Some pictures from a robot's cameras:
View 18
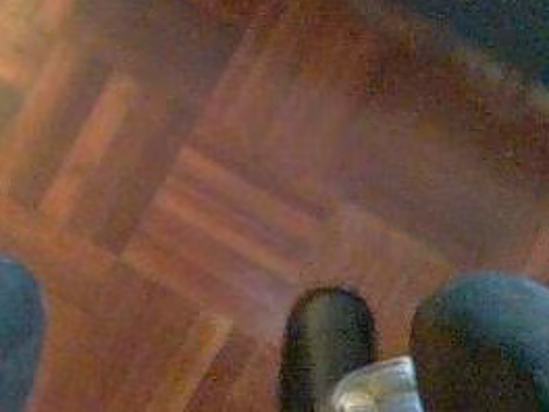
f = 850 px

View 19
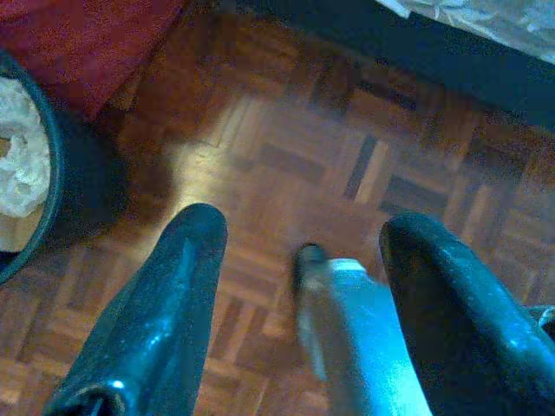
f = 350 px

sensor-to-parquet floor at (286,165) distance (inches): 25.4
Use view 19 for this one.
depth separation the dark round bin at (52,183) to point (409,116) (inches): 11.0
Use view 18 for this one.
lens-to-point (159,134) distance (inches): 25.8
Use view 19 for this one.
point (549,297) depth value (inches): 26.5
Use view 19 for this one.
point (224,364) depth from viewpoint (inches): 25.7
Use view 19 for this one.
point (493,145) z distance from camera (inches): 26.0
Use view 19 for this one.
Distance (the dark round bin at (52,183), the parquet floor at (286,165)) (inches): 14.9
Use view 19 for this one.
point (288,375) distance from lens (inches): 25.9
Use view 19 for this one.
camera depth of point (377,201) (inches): 25.8
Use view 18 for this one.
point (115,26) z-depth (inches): 25.6
